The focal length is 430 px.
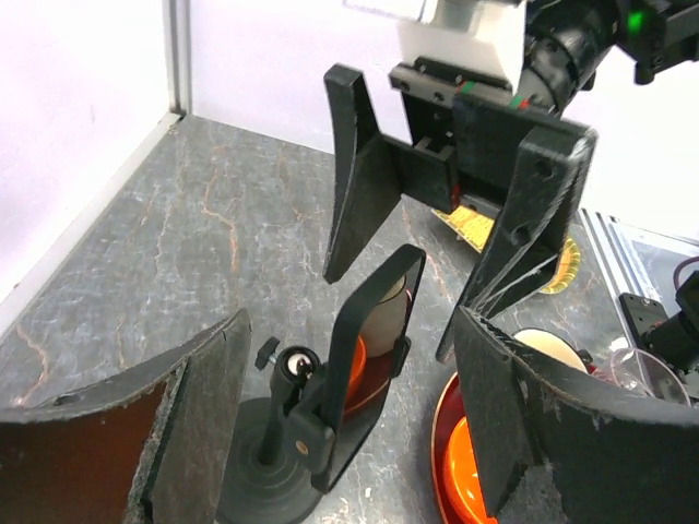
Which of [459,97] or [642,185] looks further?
[642,185]

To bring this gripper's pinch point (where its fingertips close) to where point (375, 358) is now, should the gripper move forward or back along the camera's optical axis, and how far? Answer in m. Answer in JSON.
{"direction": "forward", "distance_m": 0.094}

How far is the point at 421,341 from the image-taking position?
50.1 cm

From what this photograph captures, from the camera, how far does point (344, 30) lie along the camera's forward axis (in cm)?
61.3

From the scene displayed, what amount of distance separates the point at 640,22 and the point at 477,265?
5.94 inches

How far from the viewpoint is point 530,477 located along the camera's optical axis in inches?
3.27

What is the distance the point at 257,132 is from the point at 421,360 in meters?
0.45

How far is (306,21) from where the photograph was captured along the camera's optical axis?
0.61m

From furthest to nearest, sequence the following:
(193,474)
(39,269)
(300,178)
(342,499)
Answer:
(300,178), (39,269), (342,499), (193,474)

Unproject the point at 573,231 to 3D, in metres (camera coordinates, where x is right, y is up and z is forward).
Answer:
(0.378, 0.055, 0.737)

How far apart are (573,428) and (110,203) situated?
57.2cm

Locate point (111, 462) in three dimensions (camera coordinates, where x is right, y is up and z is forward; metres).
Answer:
(-0.037, -0.030, 0.064)

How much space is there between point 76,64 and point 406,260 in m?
0.45

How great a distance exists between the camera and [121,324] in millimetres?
420

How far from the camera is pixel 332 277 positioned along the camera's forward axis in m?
0.26

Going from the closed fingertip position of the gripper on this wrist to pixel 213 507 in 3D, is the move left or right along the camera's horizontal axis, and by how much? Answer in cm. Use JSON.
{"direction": "left", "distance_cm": 3.5}

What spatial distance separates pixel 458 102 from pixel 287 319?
0.34 m

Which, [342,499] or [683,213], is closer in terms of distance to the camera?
[342,499]

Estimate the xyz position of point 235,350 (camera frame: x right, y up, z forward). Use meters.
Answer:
(-0.036, -0.026, 0.129)

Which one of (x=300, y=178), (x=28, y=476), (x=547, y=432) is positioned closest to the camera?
(x=28, y=476)

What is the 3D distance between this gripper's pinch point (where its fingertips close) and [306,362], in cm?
10.9

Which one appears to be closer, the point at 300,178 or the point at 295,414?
the point at 295,414

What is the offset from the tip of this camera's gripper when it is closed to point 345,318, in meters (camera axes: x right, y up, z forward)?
(-0.003, -0.004, 0.028)

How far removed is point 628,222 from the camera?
804 millimetres

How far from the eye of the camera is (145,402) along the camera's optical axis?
0.246ft

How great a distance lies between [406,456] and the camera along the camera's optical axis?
40.6 centimetres

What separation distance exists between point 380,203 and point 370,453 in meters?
0.25
